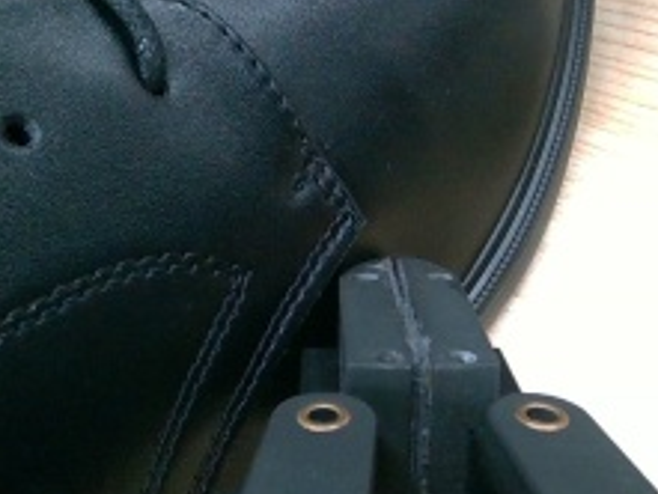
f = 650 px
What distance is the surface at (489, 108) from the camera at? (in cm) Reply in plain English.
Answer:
The surface at (489, 108) sits about 11.6 cm away.
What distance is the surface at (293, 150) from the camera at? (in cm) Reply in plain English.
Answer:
The surface at (293, 150) sits about 8.9 cm away.
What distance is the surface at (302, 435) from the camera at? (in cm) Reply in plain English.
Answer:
The surface at (302, 435) sits about 6.8 cm away.
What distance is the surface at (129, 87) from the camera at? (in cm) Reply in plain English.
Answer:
The surface at (129, 87) sits about 7.8 cm away.
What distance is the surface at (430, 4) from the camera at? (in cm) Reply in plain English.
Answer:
The surface at (430, 4) sits about 10.0 cm away.
